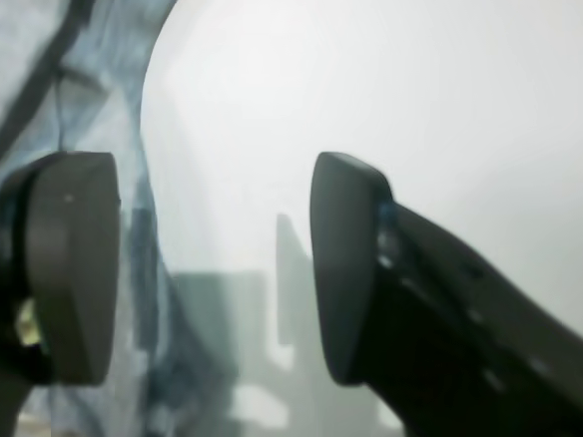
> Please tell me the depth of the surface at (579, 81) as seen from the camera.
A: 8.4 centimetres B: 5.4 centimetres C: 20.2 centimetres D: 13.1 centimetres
C: 20.2 centimetres
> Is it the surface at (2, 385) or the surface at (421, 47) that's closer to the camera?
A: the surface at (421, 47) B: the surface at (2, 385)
B: the surface at (2, 385)
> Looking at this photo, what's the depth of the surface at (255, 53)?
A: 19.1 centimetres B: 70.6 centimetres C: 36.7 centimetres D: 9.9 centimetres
A: 19.1 centimetres
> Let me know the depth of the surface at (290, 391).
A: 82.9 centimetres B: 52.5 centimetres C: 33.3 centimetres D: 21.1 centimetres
D: 21.1 centimetres
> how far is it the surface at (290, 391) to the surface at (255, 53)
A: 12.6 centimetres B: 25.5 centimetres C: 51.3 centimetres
A: 12.6 centimetres
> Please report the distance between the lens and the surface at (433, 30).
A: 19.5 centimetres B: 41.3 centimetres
A: 19.5 centimetres
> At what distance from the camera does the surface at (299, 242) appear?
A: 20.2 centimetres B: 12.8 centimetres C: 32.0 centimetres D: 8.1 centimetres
A: 20.2 centimetres
